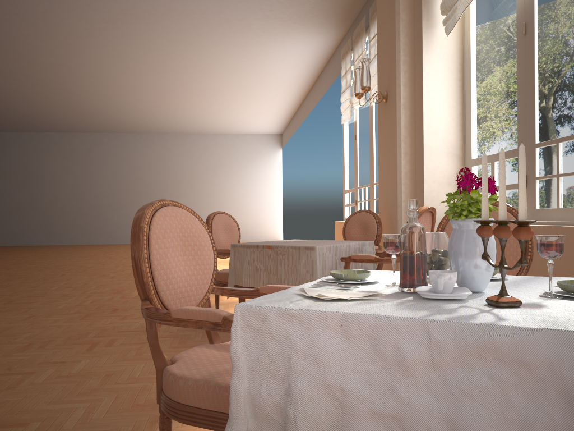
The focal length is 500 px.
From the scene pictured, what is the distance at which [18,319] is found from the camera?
4.40 m

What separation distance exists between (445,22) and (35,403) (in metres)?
3.81

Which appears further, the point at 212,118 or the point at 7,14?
the point at 212,118

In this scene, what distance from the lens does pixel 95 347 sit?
339 cm

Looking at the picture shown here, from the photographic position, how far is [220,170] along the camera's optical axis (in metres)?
18.3

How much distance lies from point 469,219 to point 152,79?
11.0m

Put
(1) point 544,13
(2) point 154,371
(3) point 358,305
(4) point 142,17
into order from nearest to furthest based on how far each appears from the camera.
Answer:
(3) point 358,305 → (2) point 154,371 → (1) point 544,13 → (4) point 142,17

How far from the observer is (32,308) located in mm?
4928

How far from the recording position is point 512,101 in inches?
135

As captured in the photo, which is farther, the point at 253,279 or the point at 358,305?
the point at 253,279

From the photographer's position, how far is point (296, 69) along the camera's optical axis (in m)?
10.5

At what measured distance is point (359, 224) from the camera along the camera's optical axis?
4465 mm

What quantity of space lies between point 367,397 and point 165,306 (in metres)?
0.83

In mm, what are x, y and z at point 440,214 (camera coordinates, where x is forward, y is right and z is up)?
(4087, 1260, 57)

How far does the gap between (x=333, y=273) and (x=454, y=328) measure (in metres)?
0.61

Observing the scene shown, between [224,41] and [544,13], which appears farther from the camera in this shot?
[224,41]

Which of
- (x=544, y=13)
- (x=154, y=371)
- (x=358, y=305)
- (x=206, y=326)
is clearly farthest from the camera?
(x=544, y=13)

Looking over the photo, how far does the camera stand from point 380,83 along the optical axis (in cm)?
468

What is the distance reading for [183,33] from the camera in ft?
27.5

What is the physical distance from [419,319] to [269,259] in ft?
8.49

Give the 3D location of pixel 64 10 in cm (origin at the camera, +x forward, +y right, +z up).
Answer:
(742, -333, 315)

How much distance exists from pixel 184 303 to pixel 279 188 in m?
17.0

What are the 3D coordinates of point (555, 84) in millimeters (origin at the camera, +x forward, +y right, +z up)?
(2972, 1607, 819)
